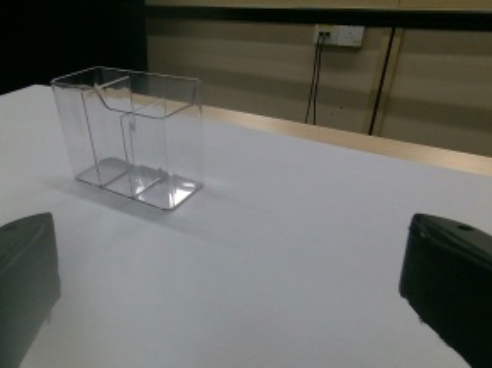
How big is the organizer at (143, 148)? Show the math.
Physical size ~ 13.0 cm
Opposite edges: (65, 138), (201, 138)
Size in the image = 201 - 65 = 136 px
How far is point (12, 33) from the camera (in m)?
1.063
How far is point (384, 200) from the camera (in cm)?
32.3
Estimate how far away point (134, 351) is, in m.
0.204
